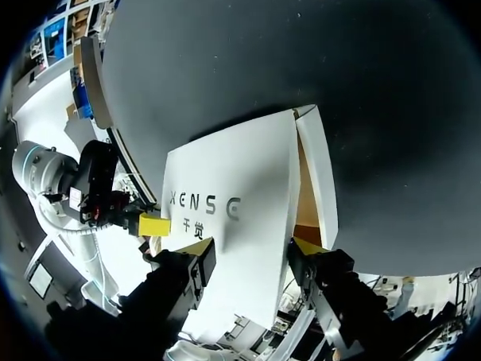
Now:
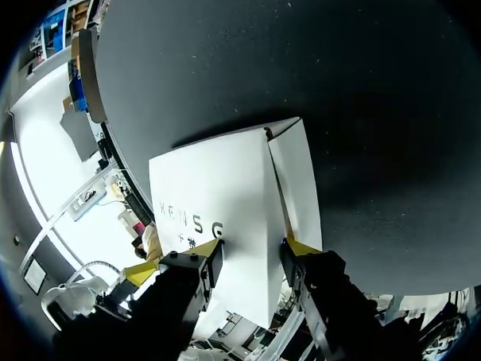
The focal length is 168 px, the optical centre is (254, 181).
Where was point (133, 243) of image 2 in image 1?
[140, 248]
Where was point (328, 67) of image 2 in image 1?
[335, 64]
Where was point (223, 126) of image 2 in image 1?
[242, 118]
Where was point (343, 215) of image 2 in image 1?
[354, 195]
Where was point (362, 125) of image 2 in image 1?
[366, 110]
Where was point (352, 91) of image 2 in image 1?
[356, 82]
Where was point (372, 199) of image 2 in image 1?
[380, 177]
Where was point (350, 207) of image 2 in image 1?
[360, 186]
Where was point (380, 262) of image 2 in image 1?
[391, 242]
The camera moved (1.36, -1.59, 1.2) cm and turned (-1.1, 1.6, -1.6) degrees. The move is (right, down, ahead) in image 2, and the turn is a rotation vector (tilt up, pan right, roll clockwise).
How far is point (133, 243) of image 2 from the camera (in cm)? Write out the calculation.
Match in image 1: (140, 248)
Lens distortion: too large to triangulate
Depth ≈ 245.4 cm
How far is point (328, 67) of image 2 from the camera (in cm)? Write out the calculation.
Match in image 1: (335, 64)
Lens distortion: too large to triangulate
Depth ≈ 7.1 cm
